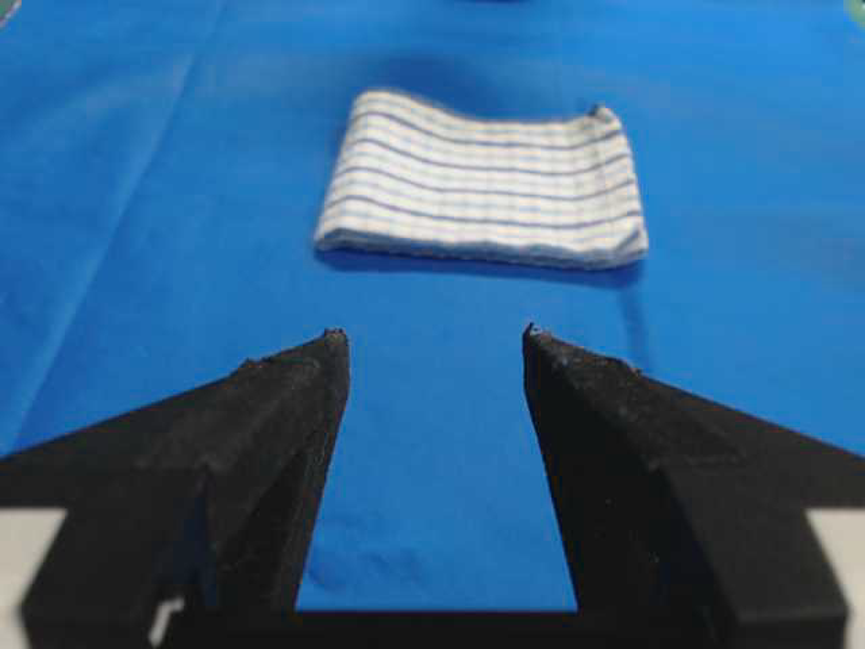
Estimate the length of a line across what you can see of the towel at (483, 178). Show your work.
True size ≈ 17.3 cm
Edges: (336, 168), (638, 190)
Size in the image = √((638 − 336)² + (190 − 168)²) = 303 px
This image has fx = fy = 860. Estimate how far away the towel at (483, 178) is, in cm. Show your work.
Distance = focal length × true size ÷ size in the image = 860 × 17.3 ÷ 303 = 49.1 cm
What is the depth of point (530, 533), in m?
0.350
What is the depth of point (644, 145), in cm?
55.4
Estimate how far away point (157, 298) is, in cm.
44.2
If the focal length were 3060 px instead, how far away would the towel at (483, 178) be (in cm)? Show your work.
Distance = focal length × true size ÷ size in the image = 3060 × 17.3 ÷ 303 = 174.7 cm
